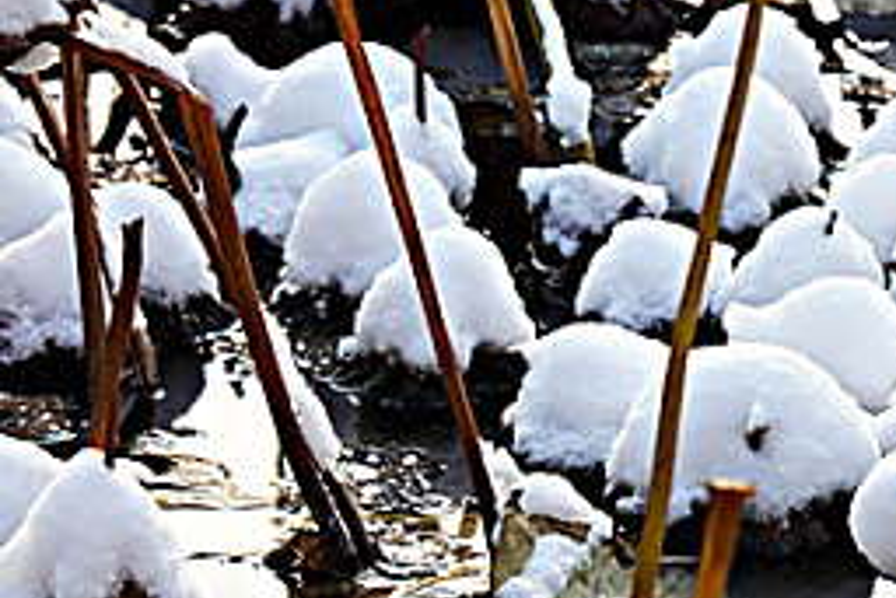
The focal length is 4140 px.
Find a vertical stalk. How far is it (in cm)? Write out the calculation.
Position in the image: (82, 218)
Opposite edges: (71, 50), (96, 400)
Size in pixels = √((96 - 71)² + (400 - 50)²) = 351 px
Actual size ≈ 17.9 cm
Distance from the camera = focal length × actual size / size in pixels = 4140 × 17.9 / 351 = 211.1 cm
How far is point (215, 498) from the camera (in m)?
2.468
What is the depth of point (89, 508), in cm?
198.6
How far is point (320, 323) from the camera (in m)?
2.764
